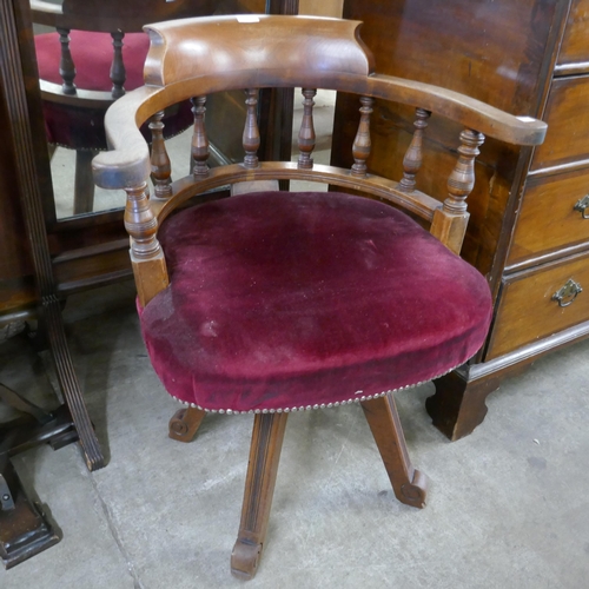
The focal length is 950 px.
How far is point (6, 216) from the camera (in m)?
1.635
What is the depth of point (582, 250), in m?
1.761
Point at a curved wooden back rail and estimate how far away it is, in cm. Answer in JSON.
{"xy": [280, 65], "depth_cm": 153.0}
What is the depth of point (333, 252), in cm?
143.5
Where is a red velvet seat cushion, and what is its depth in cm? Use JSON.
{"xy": [308, 303], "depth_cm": 132.0}
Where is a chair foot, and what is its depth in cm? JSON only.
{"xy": [258, 492], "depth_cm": 149.8}
